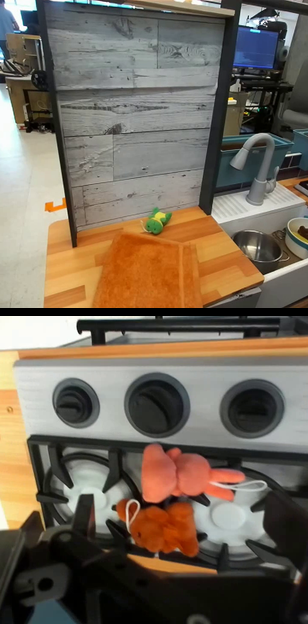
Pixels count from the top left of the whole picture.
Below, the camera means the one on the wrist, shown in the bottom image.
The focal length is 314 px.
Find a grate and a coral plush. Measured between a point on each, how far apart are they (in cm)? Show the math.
Grate: pixel (114, 472), depth ~ 30.5 cm
Coral plush: pixel (190, 474), depth ~ 25.7 cm
Difference in the image plane ~ 6.5 cm
Depth difference = 30.5 - 25.7 = 4.8 cm
Distance = sqrt(difference in the image plane**2 + depth difference**2) = sqrt(6.5**2 + 4.8**2) = 8.1 cm
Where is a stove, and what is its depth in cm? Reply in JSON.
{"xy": [205, 406], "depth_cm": 26.6}
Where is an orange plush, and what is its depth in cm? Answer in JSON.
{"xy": [162, 530], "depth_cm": 28.3}
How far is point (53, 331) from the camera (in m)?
0.845
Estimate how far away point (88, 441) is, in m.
0.311
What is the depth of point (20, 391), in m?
0.313
